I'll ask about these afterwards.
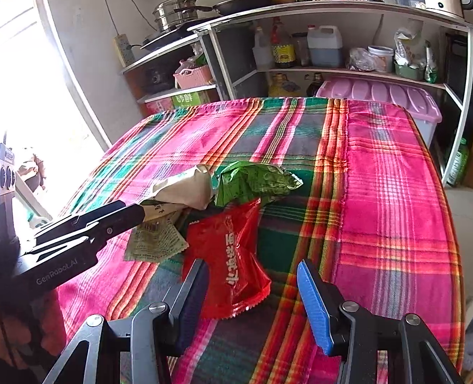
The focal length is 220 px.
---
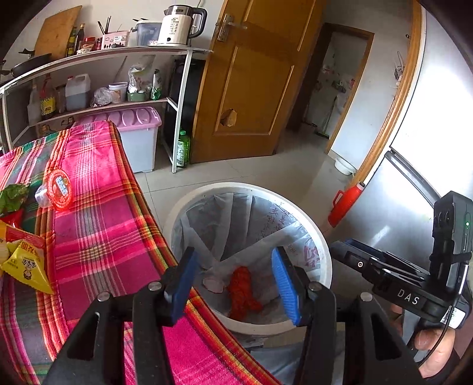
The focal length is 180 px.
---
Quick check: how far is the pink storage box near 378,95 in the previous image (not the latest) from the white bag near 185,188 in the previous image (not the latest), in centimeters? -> 91.2 cm
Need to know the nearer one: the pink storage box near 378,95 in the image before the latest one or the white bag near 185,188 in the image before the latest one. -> The white bag
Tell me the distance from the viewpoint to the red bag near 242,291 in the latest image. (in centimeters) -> 32.7 cm
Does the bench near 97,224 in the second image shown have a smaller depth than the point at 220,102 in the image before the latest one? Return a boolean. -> True
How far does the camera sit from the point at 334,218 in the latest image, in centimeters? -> 99.1 cm
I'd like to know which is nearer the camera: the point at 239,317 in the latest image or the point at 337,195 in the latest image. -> The point at 239,317 in the latest image
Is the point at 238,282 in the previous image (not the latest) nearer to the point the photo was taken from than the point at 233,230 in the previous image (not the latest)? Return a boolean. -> True
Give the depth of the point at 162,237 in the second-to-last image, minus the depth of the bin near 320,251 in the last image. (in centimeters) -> -7.5 cm
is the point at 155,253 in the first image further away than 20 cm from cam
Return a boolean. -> False
